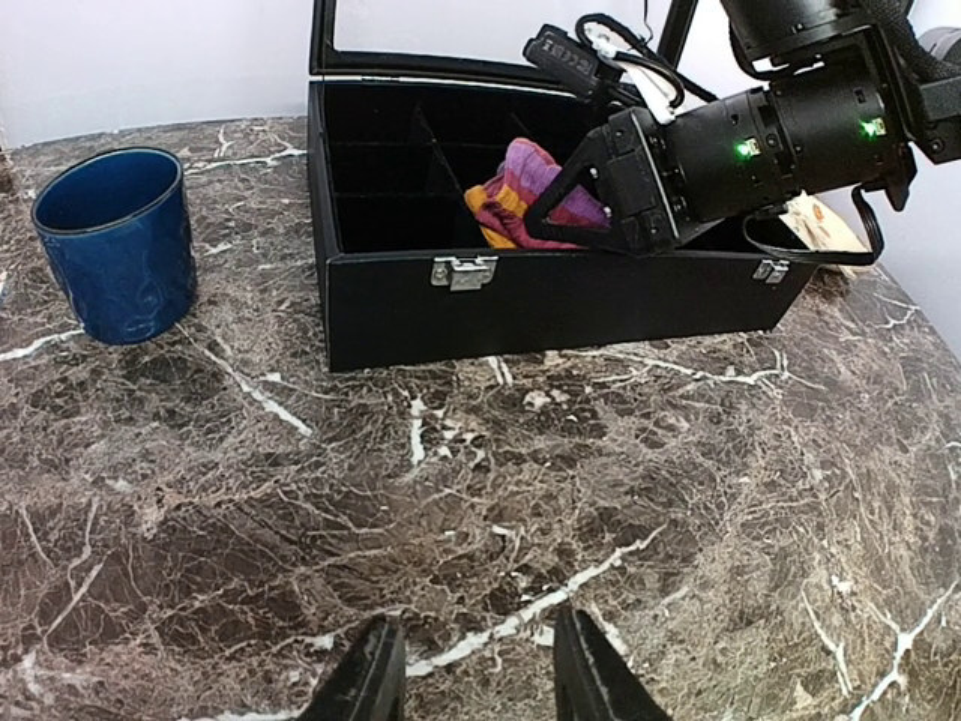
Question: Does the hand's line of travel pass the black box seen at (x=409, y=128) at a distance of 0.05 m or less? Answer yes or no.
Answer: No.

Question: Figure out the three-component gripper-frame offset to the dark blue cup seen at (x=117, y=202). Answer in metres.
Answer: Move 0.219 m to the left, 0.073 m up and 0.210 m forward.

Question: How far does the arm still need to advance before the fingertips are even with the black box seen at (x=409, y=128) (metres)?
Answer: 0.375 m from the fingertips.

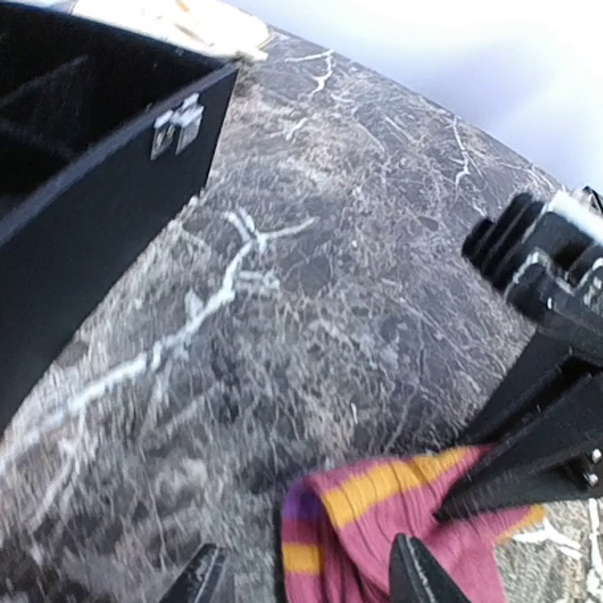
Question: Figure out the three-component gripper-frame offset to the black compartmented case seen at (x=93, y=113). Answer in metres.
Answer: Move 0.118 m to the left, 0.103 m up and 0.179 m forward.

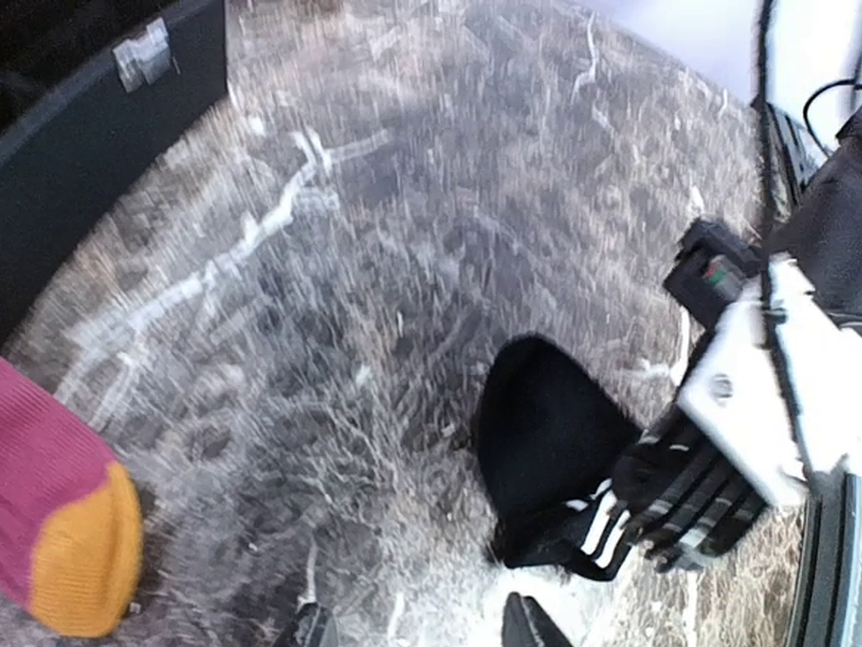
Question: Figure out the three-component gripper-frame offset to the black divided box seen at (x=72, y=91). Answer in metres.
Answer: Move 0.132 m to the left, 0.120 m up and 0.111 m forward.

